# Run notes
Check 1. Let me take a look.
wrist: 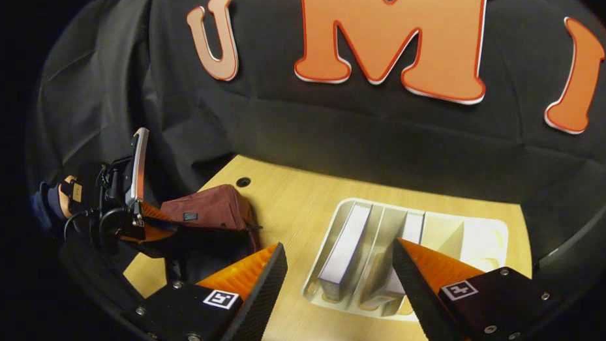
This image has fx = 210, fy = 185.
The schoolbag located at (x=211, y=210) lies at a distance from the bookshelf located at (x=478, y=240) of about 24 inches.
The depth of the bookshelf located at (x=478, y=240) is 10 inches.
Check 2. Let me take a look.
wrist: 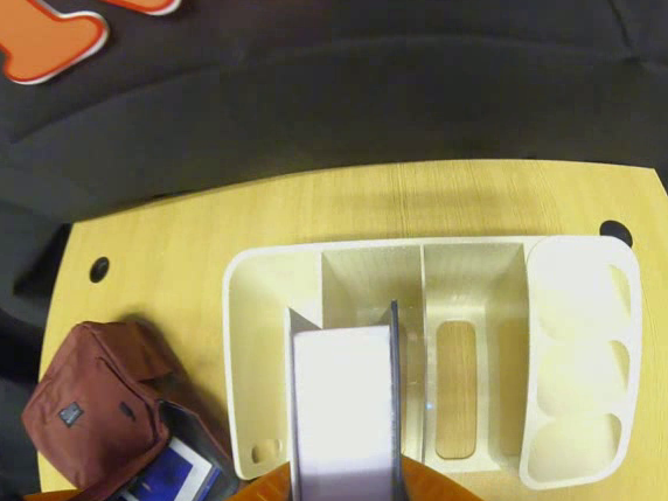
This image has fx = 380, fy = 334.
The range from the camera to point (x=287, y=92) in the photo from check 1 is 18 inches.
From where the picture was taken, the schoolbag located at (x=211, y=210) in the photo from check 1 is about 20 inches away.
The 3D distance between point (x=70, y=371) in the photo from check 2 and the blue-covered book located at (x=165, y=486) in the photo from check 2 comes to 9 inches.
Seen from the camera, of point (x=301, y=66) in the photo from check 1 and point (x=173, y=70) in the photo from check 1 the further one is point (x=173, y=70) in the photo from check 1.
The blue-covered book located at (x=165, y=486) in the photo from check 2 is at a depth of 14 inches.
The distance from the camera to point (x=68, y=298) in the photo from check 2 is 24 inches.
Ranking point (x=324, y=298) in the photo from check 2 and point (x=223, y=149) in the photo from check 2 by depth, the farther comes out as point (x=223, y=149) in the photo from check 2.
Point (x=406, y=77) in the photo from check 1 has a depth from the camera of 12 inches.
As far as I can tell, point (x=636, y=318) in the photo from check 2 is 9 inches from the camera.
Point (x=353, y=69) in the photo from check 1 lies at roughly 13 inches from the camera.
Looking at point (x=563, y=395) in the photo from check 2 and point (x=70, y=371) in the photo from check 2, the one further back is point (x=70, y=371) in the photo from check 2.
